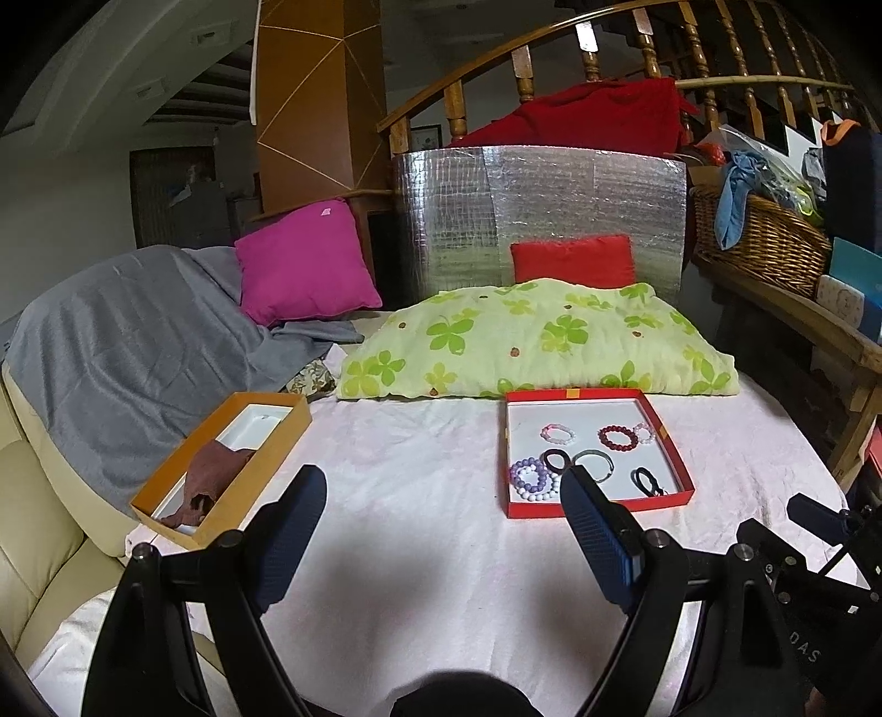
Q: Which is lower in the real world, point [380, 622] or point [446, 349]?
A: point [380, 622]
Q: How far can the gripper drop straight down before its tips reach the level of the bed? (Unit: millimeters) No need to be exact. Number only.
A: 268
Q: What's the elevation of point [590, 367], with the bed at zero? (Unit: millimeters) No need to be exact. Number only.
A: 65
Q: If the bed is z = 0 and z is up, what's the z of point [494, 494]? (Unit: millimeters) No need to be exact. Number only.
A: 0
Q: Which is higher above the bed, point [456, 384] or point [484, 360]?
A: point [484, 360]
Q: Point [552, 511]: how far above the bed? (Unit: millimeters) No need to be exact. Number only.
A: 15
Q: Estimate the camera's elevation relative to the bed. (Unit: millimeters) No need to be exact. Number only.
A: 362
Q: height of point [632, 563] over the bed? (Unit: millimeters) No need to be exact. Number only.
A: 287
